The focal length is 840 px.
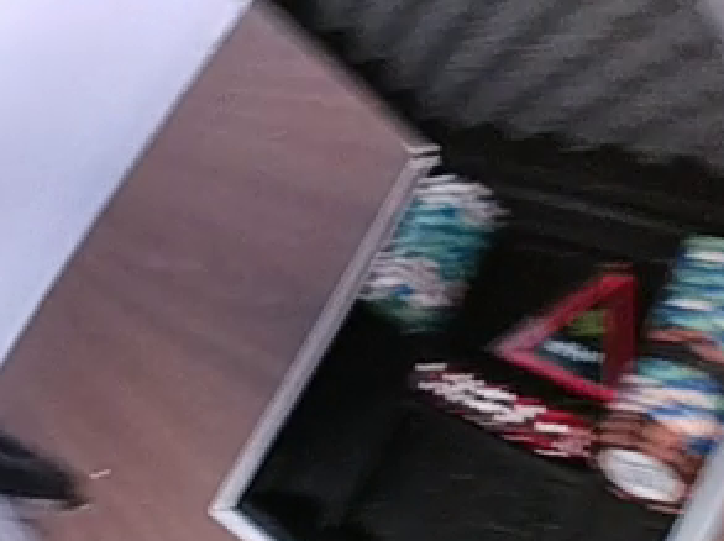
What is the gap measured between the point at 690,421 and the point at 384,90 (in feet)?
0.671

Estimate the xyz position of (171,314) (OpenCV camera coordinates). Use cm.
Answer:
(-12.3, 2.9, 53.3)

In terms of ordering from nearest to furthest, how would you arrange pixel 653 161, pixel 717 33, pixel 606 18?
pixel 717 33, pixel 606 18, pixel 653 161

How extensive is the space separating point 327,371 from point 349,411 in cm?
2.2

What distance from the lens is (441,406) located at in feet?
1.211

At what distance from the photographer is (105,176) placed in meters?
0.693

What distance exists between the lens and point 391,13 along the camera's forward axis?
0.324 metres

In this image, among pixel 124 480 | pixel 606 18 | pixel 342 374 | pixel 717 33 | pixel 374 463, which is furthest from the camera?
pixel 124 480

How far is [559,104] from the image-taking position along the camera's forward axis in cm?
33.0

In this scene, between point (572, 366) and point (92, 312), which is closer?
point (572, 366)

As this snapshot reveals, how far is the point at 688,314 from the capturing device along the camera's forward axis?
0.960ft

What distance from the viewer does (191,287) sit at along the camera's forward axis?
21.17 inches

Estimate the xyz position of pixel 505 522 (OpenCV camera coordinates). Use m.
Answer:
(0.060, 0.101, 0.330)

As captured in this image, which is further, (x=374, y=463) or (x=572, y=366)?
(x=374, y=463)

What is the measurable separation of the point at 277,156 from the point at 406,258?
201 millimetres

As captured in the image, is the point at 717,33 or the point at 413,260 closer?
the point at 717,33

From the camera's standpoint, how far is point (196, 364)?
49.6 centimetres

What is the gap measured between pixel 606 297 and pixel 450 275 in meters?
0.072

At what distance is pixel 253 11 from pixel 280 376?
1.200ft

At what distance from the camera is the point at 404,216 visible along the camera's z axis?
1.352 ft

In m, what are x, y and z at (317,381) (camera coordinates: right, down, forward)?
(-0.021, 0.053, 0.397)

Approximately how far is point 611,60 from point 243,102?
1.256 ft

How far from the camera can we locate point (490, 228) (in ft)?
1.285
